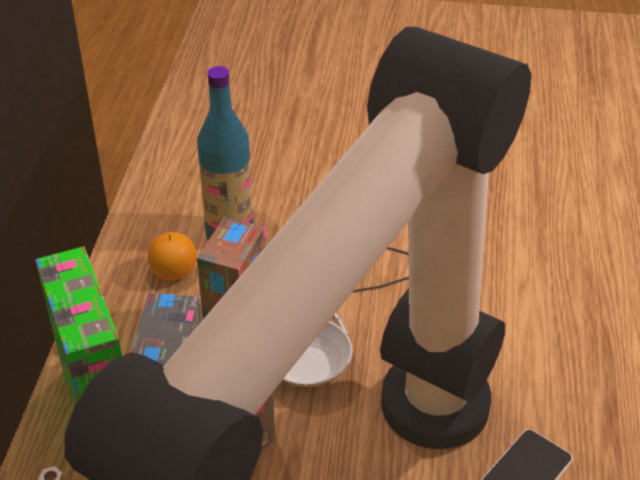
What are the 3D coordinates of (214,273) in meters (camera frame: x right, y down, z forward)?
(-0.139, 0.044, 1.388)

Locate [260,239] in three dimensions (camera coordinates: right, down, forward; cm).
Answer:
(-8.0, -0.1, 142.0)

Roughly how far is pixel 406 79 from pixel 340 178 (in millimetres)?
121

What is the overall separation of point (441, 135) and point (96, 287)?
0.518 m

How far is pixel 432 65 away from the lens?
97.3 centimetres

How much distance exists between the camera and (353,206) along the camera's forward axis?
0.917 metres

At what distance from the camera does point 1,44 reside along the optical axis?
77.63 inches

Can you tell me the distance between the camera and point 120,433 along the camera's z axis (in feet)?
2.685

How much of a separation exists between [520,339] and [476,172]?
51.9cm

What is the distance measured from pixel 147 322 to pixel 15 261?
0.982 meters

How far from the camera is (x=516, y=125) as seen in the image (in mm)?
1031

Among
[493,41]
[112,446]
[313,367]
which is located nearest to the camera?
[112,446]

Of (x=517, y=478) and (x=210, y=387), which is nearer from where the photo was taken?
(x=210, y=387)

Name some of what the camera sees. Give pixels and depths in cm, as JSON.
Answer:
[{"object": "bottle", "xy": [223, 158], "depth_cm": 151.7}]

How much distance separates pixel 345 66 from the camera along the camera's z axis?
79.22 inches

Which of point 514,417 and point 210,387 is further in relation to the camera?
point 514,417

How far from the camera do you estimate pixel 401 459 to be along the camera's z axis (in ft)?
4.436

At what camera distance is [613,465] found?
134.7 cm
